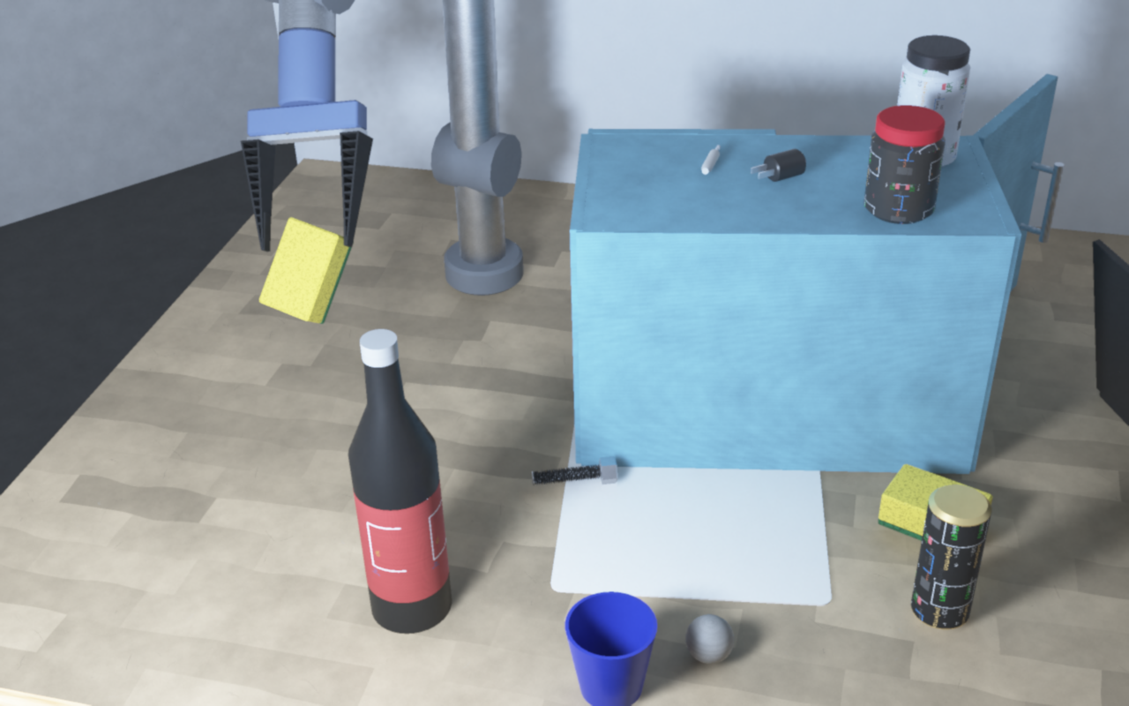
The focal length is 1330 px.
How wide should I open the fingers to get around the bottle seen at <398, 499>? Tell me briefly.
roughly 0.07 m
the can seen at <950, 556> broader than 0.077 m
No.
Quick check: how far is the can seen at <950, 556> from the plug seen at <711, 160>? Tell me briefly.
Roughly 0.46 m.
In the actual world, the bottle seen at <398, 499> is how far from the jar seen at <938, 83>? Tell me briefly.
Just about 0.65 m.
